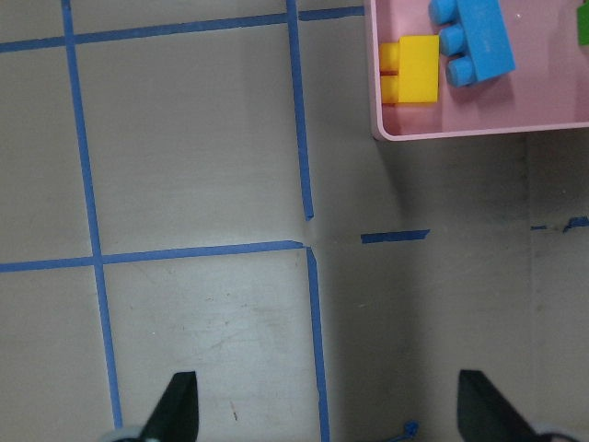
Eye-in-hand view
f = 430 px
With respect to the gripper, is the yellow block near <411, 59> located on the left or on the right?
right
From the hand camera, give the yellow block near <411, 59>'s vertical offset from the gripper centerline. Answer in metres.
0.190 m up
how much further does the gripper need to advance to be level with the yellow block near <411, 59>
Answer in metres.
0.279 m
